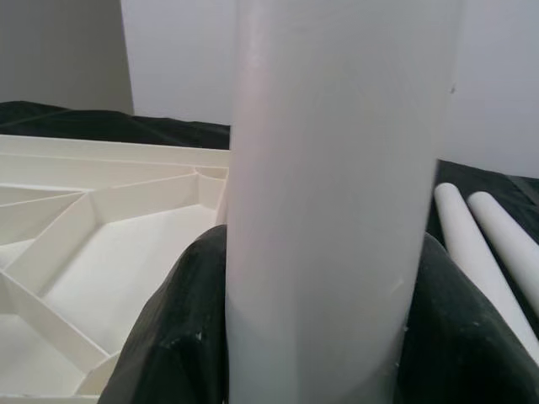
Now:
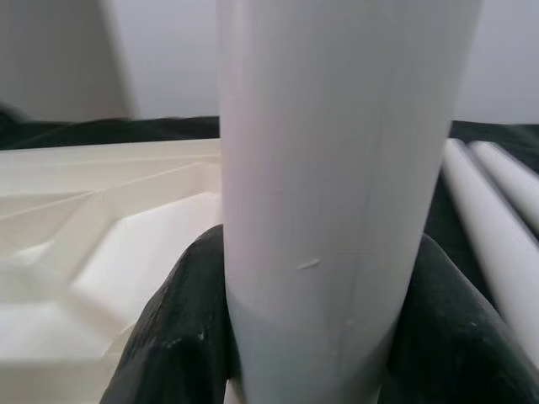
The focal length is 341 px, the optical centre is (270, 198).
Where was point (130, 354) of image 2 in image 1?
on the gripper
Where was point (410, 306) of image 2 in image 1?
on the gripper
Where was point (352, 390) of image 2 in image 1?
out of view
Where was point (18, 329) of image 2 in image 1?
out of view
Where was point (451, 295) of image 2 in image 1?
on the gripper
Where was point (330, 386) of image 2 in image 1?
out of view
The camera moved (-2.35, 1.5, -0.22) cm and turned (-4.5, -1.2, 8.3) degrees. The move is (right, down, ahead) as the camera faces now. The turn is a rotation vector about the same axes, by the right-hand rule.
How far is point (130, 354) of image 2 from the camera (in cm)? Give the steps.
In image 1: it moves with the camera, so can't triangulate
Depth by eye ≈ 5.6 cm
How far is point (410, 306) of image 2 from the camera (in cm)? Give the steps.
In image 1: it moves with the camera, so can't triangulate
Depth by eye ≈ 6.1 cm
